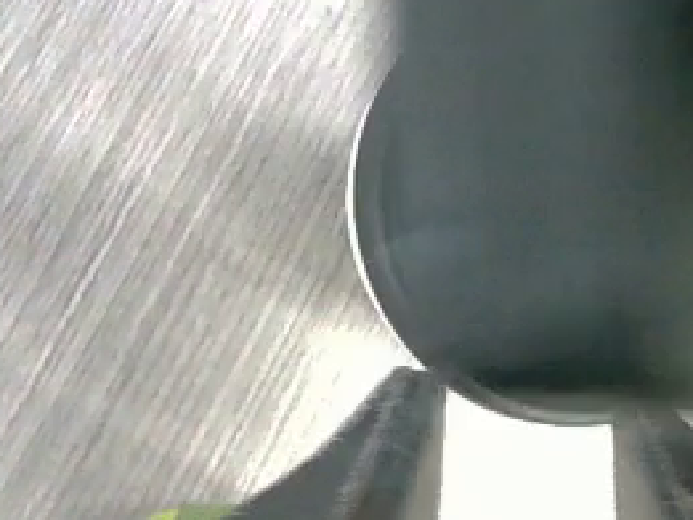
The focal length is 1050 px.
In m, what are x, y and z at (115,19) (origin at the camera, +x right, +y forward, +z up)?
(-0.062, 0.302, 0.066)

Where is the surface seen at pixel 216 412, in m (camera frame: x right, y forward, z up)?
(-0.035, 0.305, -0.043)

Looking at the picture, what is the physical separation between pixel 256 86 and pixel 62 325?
84mm

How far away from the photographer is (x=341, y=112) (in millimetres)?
309

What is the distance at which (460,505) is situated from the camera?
313mm

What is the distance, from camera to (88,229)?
30.1cm

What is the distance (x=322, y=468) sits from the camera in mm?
107

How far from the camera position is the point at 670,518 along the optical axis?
0.284 ft

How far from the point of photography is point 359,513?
9.4cm

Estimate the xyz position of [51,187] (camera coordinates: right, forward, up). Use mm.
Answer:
(-77, 300, 20)

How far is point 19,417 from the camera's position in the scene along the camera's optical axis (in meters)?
0.298

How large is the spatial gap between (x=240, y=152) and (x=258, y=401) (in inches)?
2.79

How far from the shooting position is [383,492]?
9.9 cm

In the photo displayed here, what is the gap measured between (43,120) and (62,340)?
0.059 meters

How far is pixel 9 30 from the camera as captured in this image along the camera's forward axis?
29.9 centimetres
